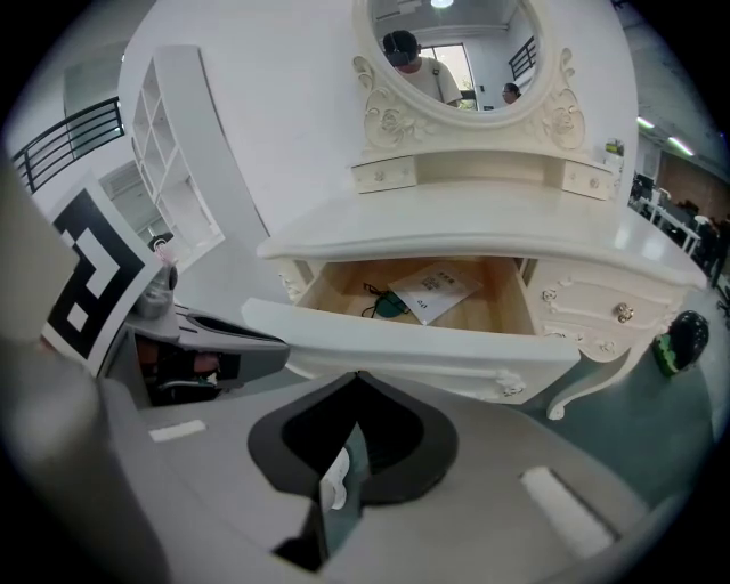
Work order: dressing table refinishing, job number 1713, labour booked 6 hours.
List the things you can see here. There is a cream vanity with a mirror, an open drawer with a white packet or sheet in it, a black-and-white marker, white shelving, a railing and a dark helmet-like object on the floor.
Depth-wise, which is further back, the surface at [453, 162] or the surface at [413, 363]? the surface at [453, 162]
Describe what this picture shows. A fisheye view from a gripper shows an ornate cream dressing table with an oval mirror and an open drawer holding a white packet or sheet and a small dark item, in a bright room.
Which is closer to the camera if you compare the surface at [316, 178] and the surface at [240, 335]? the surface at [240, 335]
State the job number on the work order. The job number is 1713.
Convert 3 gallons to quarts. 12 quarts
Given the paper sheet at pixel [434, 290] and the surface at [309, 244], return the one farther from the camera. the paper sheet at pixel [434, 290]
